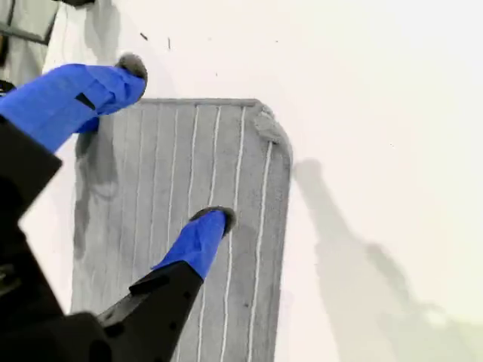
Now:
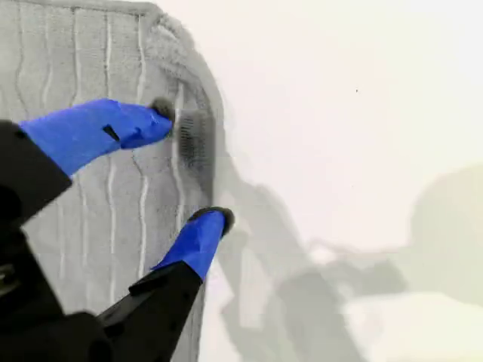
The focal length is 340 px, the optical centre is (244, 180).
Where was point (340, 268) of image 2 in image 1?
[408, 302]
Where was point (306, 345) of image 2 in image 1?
out of view
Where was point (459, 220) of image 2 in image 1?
out of view
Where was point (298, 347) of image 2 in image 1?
out of view
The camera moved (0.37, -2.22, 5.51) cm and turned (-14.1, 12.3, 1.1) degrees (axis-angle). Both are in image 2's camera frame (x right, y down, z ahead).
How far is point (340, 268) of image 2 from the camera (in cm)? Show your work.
Match in image 1: (408, 302)
Lens distortion: small
With the camera's turn undone = (408, 302) rotated by (14.1, -12.3, -1.1) degrees = (320, 206)
Shift in y = 206 - 268 = -62 px
Pixels from centre = 206 - 180 = 26 px
Depth = (focal length * move down - pixels from centre * move ahead) / shift = (340 * (-2.22) - 26 * 5.51) / (-62) = (-754.8 - 143.26) / (-62) = -898.06 / (-62) = 14.5 cm
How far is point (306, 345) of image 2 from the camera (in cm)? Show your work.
Match in image 1: out of view, so can't triangulate
Depth by eye: about 16.2 cm
